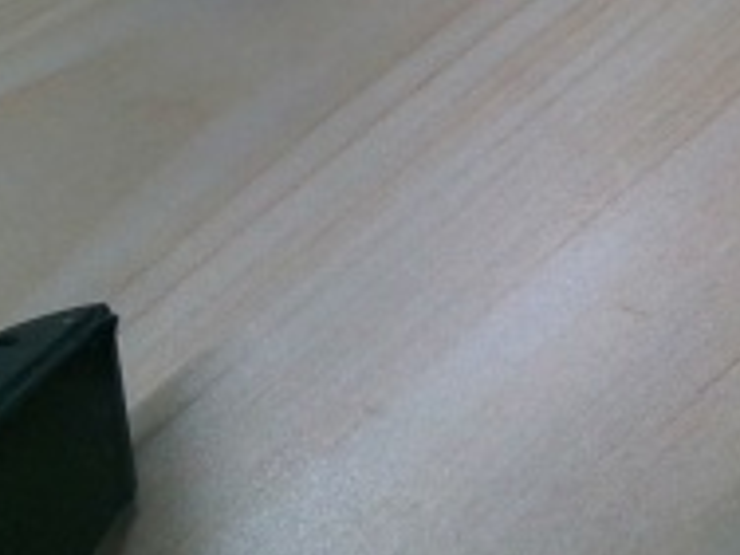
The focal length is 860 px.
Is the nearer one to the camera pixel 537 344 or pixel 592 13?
pixel 537 344

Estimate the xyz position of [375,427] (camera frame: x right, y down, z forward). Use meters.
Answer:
(0.001, 0.018, 0.102)

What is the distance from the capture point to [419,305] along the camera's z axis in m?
0.108

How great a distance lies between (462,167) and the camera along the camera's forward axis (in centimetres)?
11.7

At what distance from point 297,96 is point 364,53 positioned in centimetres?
1.2

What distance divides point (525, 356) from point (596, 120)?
0.124 ft

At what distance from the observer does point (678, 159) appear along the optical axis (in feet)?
0.378

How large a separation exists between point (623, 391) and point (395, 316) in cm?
3.0

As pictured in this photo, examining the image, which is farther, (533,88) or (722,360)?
(533,88)

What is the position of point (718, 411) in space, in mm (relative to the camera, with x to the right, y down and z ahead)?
(42, 16, 99)

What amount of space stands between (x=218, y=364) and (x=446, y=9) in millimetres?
64

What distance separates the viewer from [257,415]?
0.340ft

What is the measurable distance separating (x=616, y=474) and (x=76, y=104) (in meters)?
0.090

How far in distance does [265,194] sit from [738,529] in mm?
73

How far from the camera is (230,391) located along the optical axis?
10.5cm

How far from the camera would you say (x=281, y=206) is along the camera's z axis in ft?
0.383

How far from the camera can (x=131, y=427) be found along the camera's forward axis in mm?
104

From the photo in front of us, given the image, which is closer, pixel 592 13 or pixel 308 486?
pixel 308 486

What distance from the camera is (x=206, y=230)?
0.380 ft

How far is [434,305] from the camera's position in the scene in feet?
0.355

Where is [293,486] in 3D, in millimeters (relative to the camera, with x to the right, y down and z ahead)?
(-9, 24, 100)
